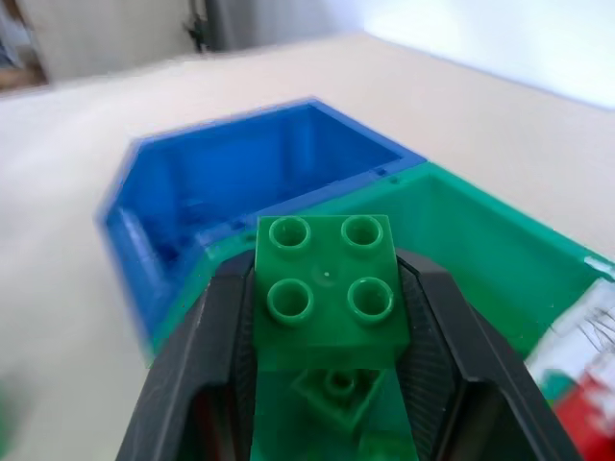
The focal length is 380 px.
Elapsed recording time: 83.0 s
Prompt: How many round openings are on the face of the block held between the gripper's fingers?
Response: There are four round openings on that face.

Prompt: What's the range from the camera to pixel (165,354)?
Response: 6.2 centimeters

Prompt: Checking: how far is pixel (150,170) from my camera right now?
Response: 25.7 centimeters

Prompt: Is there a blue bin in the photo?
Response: Yes, there is a blue bin in the photo.

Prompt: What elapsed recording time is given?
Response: The elapsed recording time given is 83.0 s.

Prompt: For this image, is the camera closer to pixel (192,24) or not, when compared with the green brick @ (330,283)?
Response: no

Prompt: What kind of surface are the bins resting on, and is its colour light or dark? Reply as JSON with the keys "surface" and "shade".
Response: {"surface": "tabletop", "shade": "light"}

